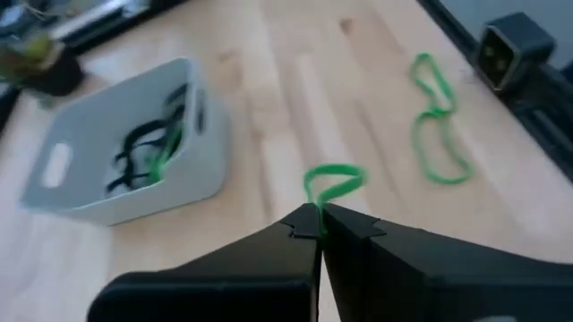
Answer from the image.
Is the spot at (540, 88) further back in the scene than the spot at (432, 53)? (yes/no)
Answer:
No.
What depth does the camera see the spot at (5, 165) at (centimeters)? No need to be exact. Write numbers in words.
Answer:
Forty-eight centimetres.
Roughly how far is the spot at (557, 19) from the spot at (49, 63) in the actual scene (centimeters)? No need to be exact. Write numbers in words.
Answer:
Sixty-seven centimetres.
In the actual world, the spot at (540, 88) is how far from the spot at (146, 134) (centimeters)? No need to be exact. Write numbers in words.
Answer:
Forty-one centimetres.
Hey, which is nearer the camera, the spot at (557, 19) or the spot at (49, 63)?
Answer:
The spot at (557, 19).
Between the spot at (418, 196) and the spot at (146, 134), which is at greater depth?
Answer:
The spot at (146, 134).
